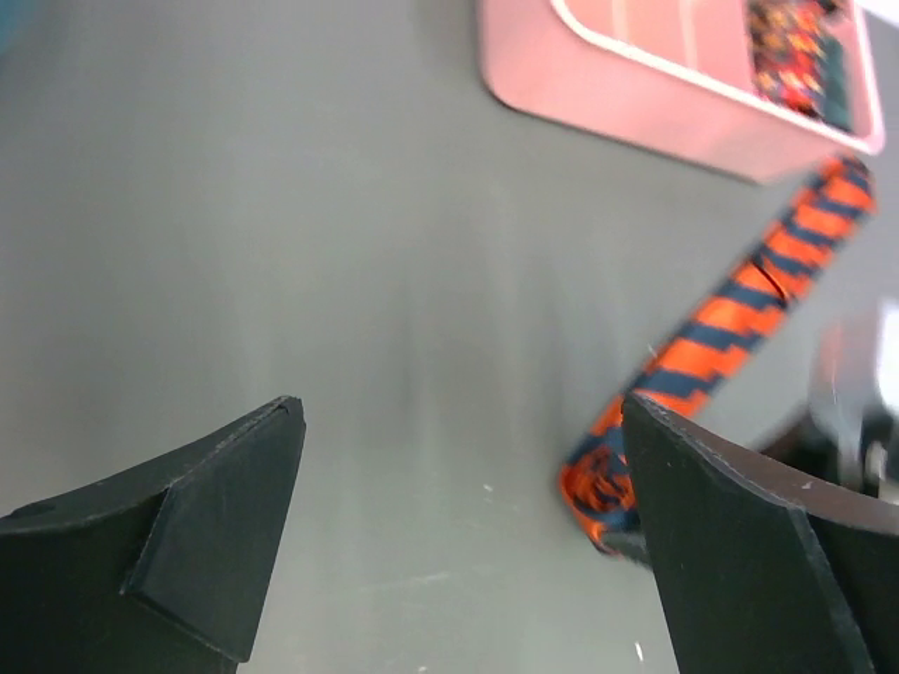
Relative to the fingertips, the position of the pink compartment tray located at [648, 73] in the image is higher.
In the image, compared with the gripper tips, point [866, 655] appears lower.
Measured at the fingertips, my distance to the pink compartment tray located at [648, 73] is 10.1 inches.
